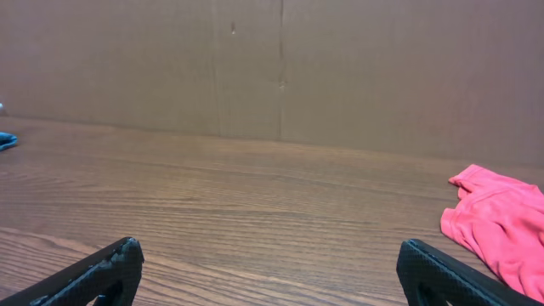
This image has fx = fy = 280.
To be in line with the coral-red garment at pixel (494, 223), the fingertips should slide 11.9 inches to the right.
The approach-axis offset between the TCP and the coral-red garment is 8.9 inches.
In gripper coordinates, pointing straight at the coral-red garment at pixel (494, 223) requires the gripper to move down.
